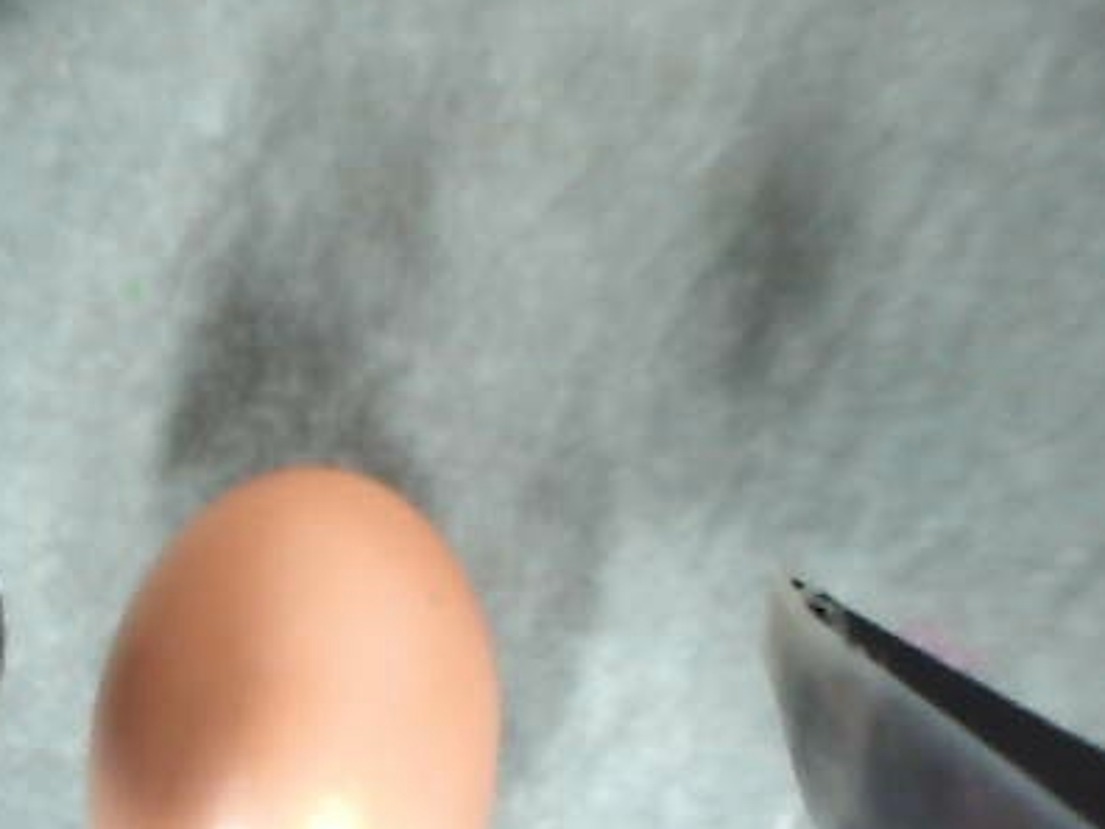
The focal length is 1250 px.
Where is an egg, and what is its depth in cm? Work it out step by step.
Location: (297, 746)
Edges: (90, 752), (498, 752)
Size in pixels = 498 - 90 = 408 px
Real size ≈ 4.1 cm
Depth = focal length × real size / size in pixels = 1250 × 4.1 / 408 = 12.6 cm
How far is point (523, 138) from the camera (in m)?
0.15
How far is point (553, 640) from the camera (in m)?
0.15
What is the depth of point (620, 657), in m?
0.15
